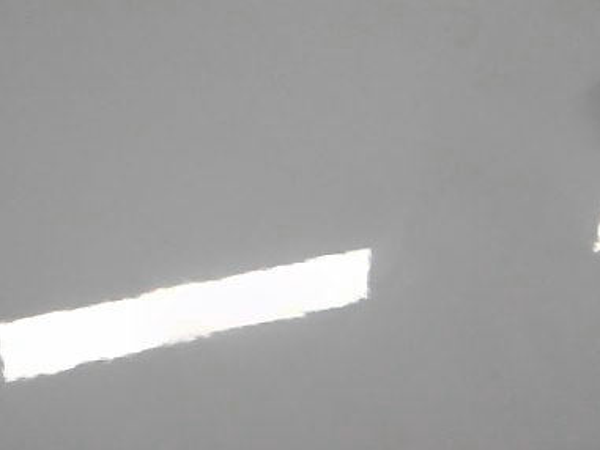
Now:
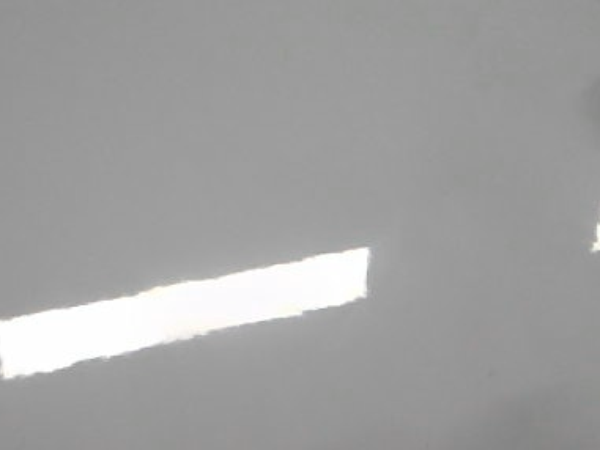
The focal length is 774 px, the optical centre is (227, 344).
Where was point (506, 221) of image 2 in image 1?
[508, 221]
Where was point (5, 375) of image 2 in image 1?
[8, 377]
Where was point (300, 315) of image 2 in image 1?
[302, 316]
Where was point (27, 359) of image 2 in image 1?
[30, 361]
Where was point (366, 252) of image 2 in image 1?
[367, 253]
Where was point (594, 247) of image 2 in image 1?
[596, 248]
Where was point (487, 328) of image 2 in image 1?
[490, 328]
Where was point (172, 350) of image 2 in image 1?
[175, 351]
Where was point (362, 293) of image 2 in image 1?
[365, 294]
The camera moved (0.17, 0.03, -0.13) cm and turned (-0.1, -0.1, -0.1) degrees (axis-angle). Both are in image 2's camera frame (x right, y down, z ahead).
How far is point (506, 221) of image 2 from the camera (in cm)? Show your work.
Same point in image 1: (508, 221)
Lens distortion: small
With the camera's turn undone = (508, 221) rotated by (0.1, 0.1, 0.1) degrees = (510, 220)
Disparity in x = 510 − 506 = 4 px, too small to triangulate
Depth ≈ 45.8 cm
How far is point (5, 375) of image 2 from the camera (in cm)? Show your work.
Same point in image 1: (8, 377)
Lens distortion: small
With the camera's turn undone = (8, 377) rotated by (0.1, 0.1, 0.1) degrees = (9, 375)
Disparity in x = 9 − 5 = 4 px, too small to triangulate
Depth ≈ 33.9 cm
